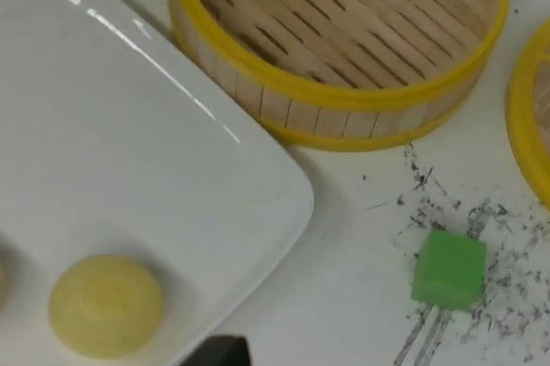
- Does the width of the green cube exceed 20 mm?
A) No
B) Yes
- B
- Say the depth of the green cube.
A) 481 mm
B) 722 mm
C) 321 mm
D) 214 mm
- A
